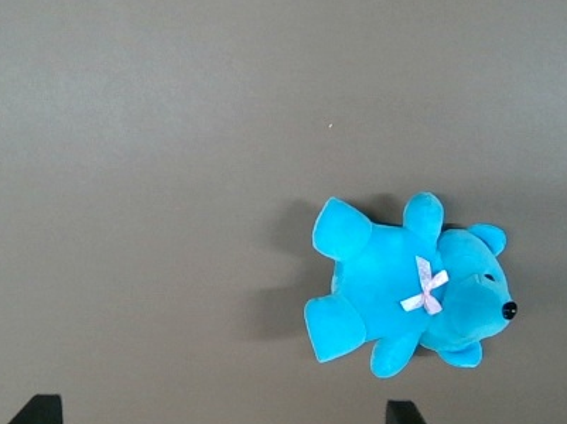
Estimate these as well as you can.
Checking: how far is point column 489, row 24 from my camera right now? -> 51.8 centimetres.
What is the true 3D distance from point column 470, row 103 to point column 562, row 396? -> 31.4 centimetres.
Give the depth of point column 364, row 392 relative to the camera. -> 57.3 centimetres.
Point column 470, row 103: more than 120 centimetres from the lens or not? -> Nope.
From where this photo was taken, how far away is point column 474, row 404? -> 56.8 centimetres.
